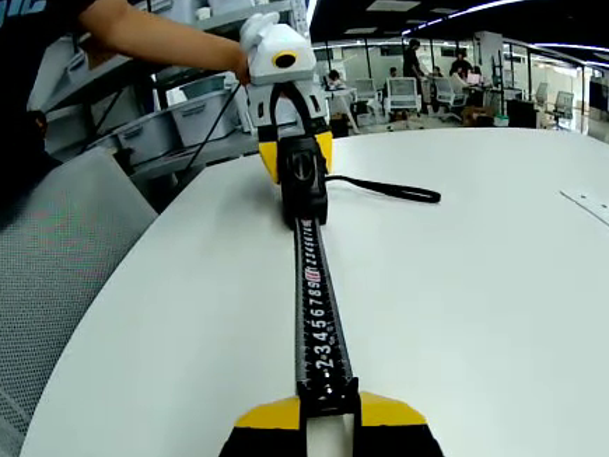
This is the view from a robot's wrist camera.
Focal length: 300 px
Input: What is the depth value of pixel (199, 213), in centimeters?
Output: It's about 40.2 cm away.
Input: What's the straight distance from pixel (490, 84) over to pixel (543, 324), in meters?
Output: Around 5.562 m, point to point.
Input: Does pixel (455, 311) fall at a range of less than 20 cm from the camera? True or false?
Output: True.
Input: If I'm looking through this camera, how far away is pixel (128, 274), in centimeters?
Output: About 28.8 cm from the camera.
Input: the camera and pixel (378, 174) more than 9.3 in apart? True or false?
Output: True.
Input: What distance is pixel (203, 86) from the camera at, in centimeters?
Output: Somewhere near 135.6 cm.
